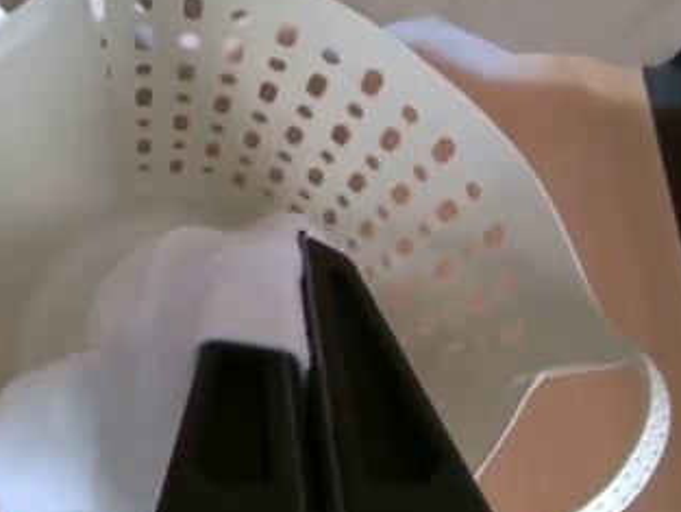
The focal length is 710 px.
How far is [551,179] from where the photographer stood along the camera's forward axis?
911mm

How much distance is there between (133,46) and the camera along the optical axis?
1.737 ft

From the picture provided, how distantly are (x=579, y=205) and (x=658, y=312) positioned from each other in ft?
0.498

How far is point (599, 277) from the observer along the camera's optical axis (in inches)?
34.30

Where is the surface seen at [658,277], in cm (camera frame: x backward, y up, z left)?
(-89.6, -2.8, -36.9)

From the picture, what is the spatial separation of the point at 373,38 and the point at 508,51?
19.42 inches

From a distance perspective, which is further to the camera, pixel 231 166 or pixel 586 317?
pixel 231 166

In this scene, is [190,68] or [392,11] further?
[392,11]

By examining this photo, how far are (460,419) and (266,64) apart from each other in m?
0.297

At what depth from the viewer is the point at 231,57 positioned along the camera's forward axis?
55.2cm

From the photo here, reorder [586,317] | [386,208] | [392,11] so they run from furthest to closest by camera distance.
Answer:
[392,11] → [386,208] → [586,317]

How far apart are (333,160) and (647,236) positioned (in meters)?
0.485

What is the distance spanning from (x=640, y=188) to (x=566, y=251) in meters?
0.550

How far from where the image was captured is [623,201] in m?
0.926

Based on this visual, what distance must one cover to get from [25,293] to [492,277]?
15.29 inches

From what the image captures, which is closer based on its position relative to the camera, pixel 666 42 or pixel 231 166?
pixel 231 166

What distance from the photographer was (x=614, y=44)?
93.9cm

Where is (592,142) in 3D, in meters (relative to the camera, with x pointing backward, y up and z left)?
(-0.949, 0.140, -0.310)

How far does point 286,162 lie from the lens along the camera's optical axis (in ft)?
2.099

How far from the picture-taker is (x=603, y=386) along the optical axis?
2.655ft

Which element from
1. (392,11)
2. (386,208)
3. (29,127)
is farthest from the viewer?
(392,11)

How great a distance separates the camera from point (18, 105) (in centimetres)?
49.1

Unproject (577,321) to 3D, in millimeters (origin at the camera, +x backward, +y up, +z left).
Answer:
(-426, -38, -133)
